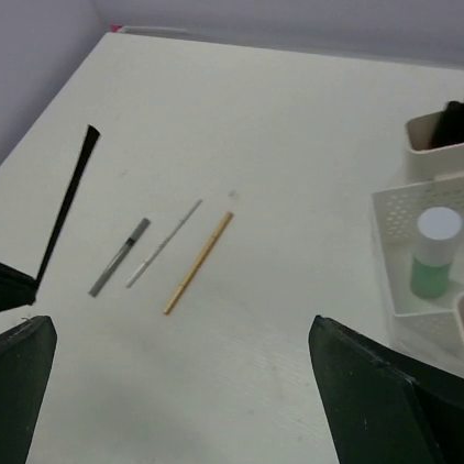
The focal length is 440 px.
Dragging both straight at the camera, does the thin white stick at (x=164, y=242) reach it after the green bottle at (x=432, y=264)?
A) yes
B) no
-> A
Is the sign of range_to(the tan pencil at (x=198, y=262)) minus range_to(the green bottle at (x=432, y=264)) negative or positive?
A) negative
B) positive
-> B
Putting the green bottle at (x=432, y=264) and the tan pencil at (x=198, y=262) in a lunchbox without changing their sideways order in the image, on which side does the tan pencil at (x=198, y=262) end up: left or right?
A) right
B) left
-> B
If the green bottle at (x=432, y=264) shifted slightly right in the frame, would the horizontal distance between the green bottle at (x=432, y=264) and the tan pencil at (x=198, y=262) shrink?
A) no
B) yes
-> A
